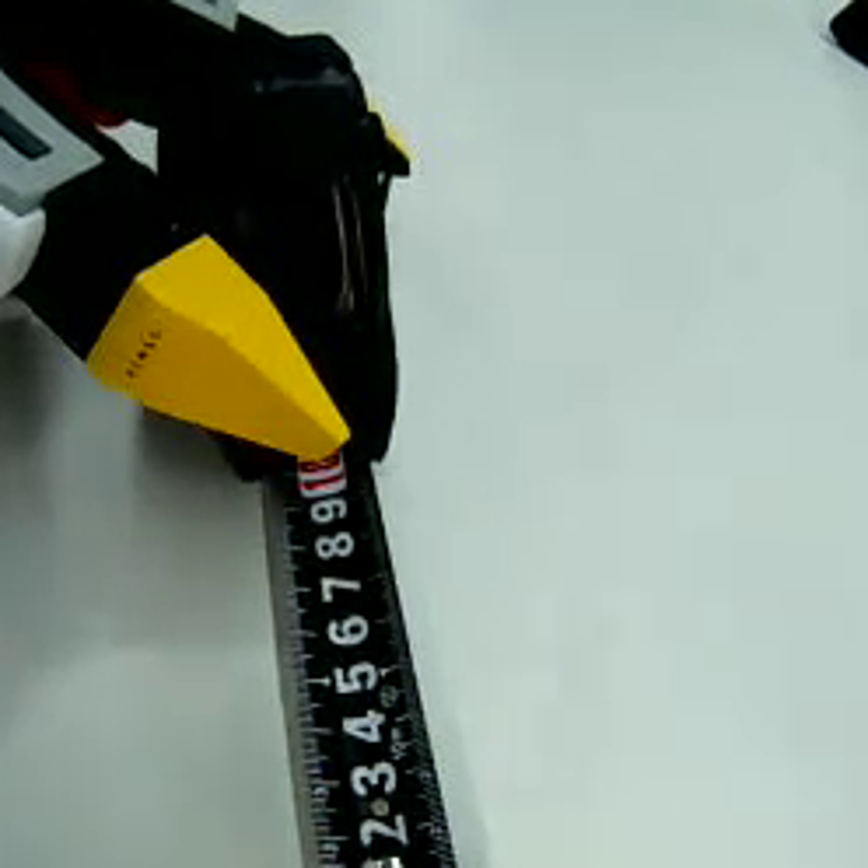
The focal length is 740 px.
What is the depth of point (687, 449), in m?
0.174
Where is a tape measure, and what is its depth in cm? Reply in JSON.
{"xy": [376, 824], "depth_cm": 11.3}
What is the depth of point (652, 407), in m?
0.183
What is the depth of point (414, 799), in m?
0.114
